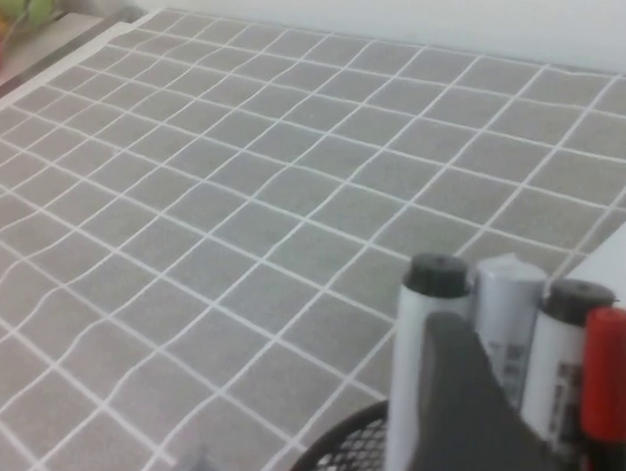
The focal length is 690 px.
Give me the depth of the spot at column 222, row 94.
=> 25.1 inches.
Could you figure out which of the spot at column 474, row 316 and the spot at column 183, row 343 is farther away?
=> The spot at column 183, row 343.
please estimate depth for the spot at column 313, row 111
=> 22.1 inches.
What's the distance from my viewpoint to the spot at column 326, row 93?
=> 22.9 inches.
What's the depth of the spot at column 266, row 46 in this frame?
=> 27.5 inches.
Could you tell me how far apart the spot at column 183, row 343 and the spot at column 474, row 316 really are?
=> 9.8 inches.
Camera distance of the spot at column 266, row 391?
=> 13.6 inches.
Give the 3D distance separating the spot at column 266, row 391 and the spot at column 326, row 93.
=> 12.2 inches.
